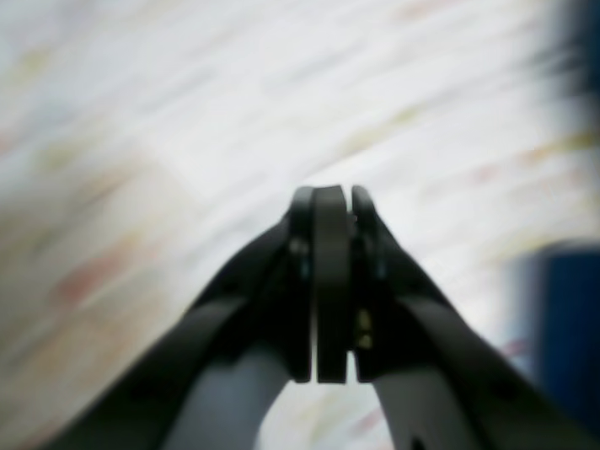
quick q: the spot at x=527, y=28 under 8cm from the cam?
no
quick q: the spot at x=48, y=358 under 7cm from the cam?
no
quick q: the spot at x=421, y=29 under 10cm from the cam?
no
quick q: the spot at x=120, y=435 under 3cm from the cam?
no
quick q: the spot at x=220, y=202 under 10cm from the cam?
no
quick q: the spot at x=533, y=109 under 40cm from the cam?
yes
